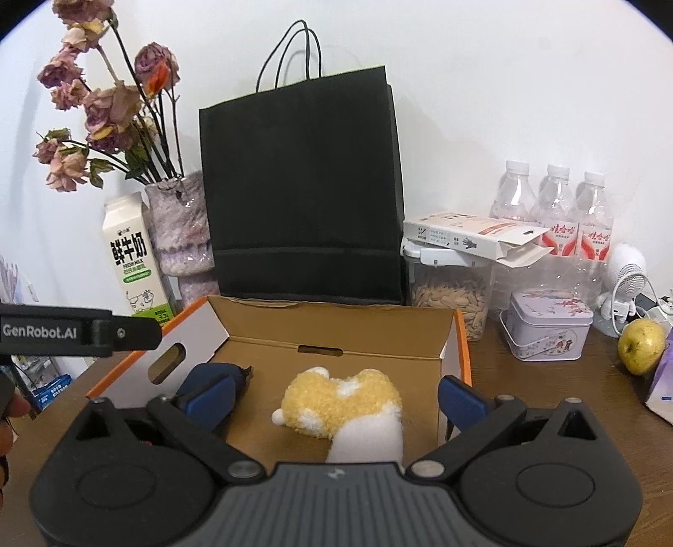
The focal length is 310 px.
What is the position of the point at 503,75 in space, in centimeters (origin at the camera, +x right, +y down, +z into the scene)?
(22.1, -30.4, 28.9)

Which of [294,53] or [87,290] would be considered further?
[87,290]

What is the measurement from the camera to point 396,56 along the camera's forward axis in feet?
1.047

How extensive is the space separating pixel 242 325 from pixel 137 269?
0.199m

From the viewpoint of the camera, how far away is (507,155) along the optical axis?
0.343 meters

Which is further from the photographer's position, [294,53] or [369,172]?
[294,53]

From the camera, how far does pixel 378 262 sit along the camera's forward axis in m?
0.342

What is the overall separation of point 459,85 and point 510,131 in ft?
0.301

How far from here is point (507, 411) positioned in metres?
0.075

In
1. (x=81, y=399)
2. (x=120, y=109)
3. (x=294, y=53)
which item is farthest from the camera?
(x=294, y=53)

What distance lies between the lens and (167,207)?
1.227ft

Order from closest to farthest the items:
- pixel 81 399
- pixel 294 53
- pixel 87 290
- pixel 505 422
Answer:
pixel 505 422, pixel 81 399, pixel 294 53, pixel 87 290

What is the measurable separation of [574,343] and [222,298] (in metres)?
0.454

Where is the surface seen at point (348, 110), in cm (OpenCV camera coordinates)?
(1.0, -19.5, 27.3)

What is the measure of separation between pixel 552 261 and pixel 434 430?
0.273m

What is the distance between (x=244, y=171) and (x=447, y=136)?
268 mm

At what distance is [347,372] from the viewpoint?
1.136ft

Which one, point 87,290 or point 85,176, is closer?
point 85,176

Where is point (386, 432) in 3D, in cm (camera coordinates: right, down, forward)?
(3.5, 9.4, 21.1)

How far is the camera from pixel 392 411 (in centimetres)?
22.6

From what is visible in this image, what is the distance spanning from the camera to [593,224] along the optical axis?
30.6cm

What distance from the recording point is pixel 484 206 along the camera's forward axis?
388mm

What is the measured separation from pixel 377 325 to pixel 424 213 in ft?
0.600
